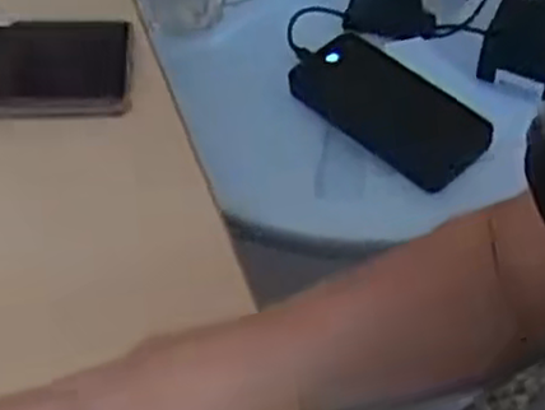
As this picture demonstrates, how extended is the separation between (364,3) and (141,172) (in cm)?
28.1

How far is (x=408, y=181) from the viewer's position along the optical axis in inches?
26.27

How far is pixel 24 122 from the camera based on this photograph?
590 mm

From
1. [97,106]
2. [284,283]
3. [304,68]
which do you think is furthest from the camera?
[304,68]

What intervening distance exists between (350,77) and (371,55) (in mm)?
24

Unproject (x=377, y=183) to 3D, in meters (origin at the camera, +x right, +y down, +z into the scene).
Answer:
(0.078, -0.016, 0.667)

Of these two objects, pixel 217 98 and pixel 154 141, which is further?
pixel 217 98

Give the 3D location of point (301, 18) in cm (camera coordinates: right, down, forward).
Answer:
(2.5, -15.8, 77.0)

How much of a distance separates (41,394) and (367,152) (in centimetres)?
39.4

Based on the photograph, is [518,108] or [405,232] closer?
[405,232]

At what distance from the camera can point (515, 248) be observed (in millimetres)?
470

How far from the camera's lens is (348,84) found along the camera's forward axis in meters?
0.721

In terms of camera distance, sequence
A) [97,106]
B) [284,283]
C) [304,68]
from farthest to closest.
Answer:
[304,68]
[284,283]
[97,106]

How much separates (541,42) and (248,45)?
246 millimetres

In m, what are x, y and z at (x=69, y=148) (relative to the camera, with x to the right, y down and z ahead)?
(-0.130, -0.037, 0.600)

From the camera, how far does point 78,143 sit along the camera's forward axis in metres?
0.600

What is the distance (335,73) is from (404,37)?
92 millimetres

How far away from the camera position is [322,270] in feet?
2.194

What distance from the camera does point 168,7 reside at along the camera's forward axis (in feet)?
2.509

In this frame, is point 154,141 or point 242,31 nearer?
point 154,141

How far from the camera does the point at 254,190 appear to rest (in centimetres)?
65.8

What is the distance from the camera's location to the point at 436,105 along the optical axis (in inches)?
27.77

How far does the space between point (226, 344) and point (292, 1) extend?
1.600 ft
